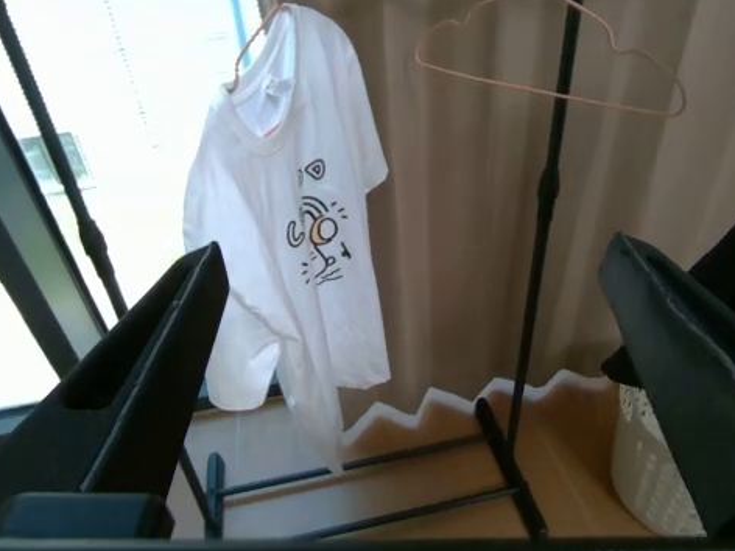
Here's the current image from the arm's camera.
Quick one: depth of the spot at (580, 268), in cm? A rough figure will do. 125
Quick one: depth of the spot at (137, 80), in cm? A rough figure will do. 107
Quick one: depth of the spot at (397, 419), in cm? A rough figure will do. 149
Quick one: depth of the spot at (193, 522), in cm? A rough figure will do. 128
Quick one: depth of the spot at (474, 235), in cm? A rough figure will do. 114
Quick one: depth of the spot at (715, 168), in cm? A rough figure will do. 116
